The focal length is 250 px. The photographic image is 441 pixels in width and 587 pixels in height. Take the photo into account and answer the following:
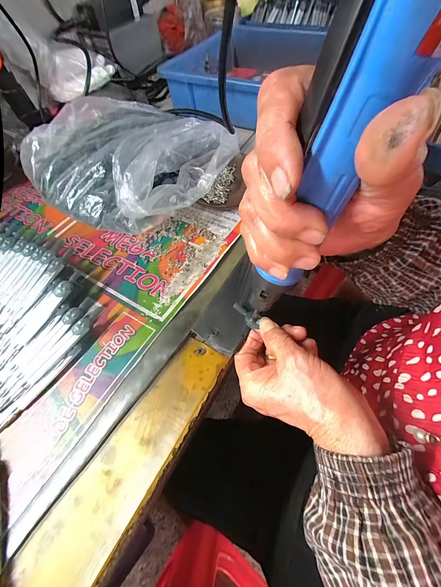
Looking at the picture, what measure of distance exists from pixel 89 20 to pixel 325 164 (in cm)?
72.6

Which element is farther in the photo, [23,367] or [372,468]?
[23,367]

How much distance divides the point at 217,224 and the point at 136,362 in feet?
0.657

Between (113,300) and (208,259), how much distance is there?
0.119m

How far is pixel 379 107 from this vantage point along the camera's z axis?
3.30 inches

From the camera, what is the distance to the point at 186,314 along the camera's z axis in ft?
0.848

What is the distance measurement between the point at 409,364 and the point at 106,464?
0.269m

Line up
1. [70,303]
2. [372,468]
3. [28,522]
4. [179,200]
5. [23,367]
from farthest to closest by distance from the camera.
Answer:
[179,200]
[70,303]
[23,367]
[28,522]
[372,468]

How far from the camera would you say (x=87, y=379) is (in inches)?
9.07

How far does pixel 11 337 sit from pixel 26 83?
1.866 feet

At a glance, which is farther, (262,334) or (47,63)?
(47,63)

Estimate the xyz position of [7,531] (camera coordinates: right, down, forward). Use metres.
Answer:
(-0.152, 0.170, 0.176)

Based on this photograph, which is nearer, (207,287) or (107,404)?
(107,404)

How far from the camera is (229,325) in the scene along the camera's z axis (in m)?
0.242

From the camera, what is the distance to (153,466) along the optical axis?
0.622 feet

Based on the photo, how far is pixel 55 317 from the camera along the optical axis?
0.827ft

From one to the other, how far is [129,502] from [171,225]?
29.0 cm

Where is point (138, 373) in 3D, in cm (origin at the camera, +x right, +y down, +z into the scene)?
(-7.6, 7.4, 22.8)

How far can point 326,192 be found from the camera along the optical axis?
4.32 inches

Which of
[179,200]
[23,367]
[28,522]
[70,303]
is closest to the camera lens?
[28,522]

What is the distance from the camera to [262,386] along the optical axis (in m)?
0.190

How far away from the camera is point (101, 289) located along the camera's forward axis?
0.939 ft

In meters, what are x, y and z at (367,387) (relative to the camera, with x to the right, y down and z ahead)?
(0.163, 0.104, 0.274)
